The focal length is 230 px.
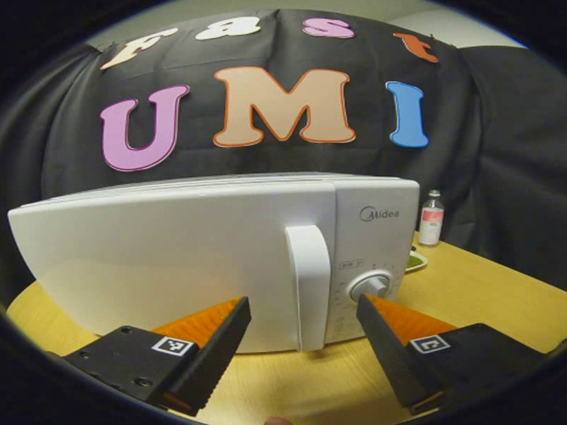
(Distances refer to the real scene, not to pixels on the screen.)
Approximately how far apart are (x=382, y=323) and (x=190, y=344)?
0.310ft

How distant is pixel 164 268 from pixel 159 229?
35 mm

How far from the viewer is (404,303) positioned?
290 millimetres

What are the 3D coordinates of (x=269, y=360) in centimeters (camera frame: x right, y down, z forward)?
(-1.9, 17.8, 19.0)

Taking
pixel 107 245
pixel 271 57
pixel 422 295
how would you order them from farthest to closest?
pixel 271 57 → pixel 422 295 → pixel 107 245

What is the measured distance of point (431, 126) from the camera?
0.584 meters

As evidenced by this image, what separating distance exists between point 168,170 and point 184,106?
19.3 cm

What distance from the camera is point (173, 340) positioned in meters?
0.073

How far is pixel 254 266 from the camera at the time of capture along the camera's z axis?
0.158 metres

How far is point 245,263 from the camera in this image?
157 millimetres

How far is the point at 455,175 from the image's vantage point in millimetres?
631

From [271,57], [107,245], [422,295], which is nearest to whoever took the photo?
[107,245]

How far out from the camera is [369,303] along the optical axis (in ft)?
0.408

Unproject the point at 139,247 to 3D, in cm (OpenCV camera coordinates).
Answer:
(-10.9, 2.8, 14.3)

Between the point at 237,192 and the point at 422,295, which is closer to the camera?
the point at 237,192

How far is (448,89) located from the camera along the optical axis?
0.540 meters

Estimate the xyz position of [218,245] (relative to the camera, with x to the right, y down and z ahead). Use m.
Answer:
(-0.045, 0.026, 0.150)

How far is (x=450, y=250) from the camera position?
474mm

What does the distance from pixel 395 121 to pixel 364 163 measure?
0.194 metres

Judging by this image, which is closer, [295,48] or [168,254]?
[168,254]

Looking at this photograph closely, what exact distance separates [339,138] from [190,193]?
20.12 inches

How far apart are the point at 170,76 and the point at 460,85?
1.002m
